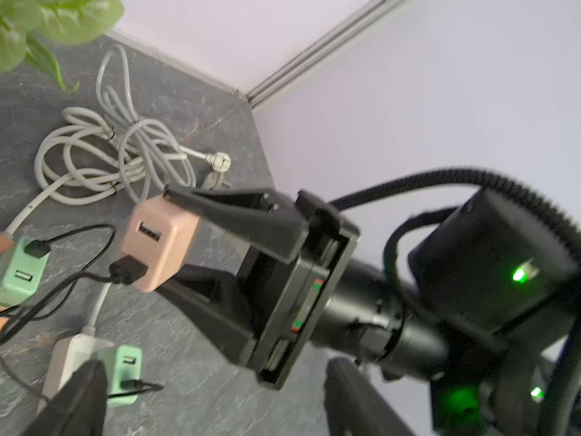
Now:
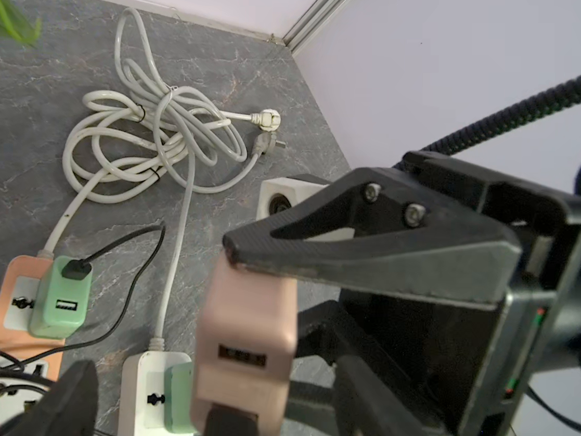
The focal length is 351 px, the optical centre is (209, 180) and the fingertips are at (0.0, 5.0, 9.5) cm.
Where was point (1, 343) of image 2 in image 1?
out of view
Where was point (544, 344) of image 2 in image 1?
[322, 309]
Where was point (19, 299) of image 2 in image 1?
out of view
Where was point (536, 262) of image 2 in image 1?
[327, 255]
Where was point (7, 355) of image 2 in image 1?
out of view
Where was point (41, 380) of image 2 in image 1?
out of view
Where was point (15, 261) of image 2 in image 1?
out of view
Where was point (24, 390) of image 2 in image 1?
out of view
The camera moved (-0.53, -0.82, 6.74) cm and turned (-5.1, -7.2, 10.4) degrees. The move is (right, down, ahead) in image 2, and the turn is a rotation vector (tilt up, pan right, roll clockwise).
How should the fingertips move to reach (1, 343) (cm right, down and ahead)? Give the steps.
In image 1: out of view, so can't triangulate
Depth by eye ≈ 22.5 cm
Right of the camera ≈ -13.4 cm
Down from the camera ≈ 9.8 cm
From the fingertips = (right, down, depth) - fingertips = (-13.4, 9.8, 22.5) - (0.0, 5.0, 9.5) = (-13.4, 4.8, 13.0) cm
If I closed now, would that point be between the fingertips? no
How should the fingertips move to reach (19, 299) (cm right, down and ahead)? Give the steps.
In image 1: out of view, so can't triangulate
Depth by eye ≈ 24.1 cm
Right of the camera ≈ -13.1 cm
Down from the camera ≈ 7.7 cm
From the fingertips = (right, down, depth) - fingertips = (-13.1, 7.7, 24.1) - (0.0, 5.0, 9.5) = (-13.1, 2.7, 14.6) cm
If I closed now, would that point be between the fingertips? no
